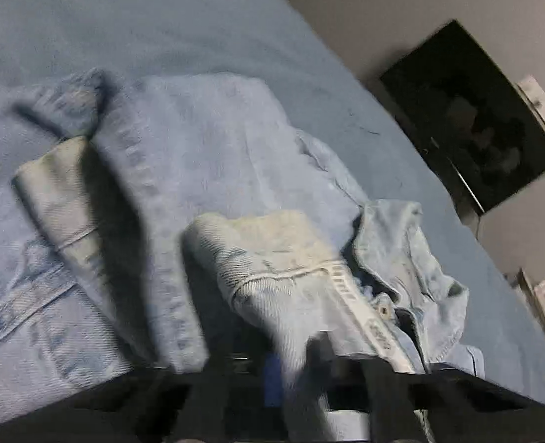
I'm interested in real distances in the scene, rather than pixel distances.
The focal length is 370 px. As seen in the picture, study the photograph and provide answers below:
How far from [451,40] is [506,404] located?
67.85 inches

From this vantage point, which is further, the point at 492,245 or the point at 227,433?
the point at 492,245

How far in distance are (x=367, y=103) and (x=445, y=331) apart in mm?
436

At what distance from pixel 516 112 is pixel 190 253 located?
1.65 m

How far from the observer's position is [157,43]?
0.947 feet

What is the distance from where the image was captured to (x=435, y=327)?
1.072ft

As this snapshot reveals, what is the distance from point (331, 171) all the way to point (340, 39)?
5.369ft

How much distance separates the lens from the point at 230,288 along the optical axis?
122mm

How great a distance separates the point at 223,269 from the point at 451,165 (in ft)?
5.39

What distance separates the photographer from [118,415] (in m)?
0.06

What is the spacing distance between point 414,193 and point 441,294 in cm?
19.8

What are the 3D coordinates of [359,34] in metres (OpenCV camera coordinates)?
(0.414, -0.945, 1.644)

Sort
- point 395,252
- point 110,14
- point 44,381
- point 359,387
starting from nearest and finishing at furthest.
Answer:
point 359,387
point 44,381
point 110,14
point 395,252

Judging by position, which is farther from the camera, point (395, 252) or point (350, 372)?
point (395, 252)

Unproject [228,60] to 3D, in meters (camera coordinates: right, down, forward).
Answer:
(-0.048, -0.170, 0.363)

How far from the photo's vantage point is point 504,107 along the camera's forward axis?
1.32 metres

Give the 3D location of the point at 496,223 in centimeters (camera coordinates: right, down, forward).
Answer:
(104.6, -1.0, 151.0)

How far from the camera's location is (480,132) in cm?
141.0

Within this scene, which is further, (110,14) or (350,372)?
(110,14)

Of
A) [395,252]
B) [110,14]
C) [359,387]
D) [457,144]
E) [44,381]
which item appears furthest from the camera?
[457,144]

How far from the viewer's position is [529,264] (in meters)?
1.45

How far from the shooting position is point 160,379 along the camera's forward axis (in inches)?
3.16

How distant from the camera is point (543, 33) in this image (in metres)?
1.18
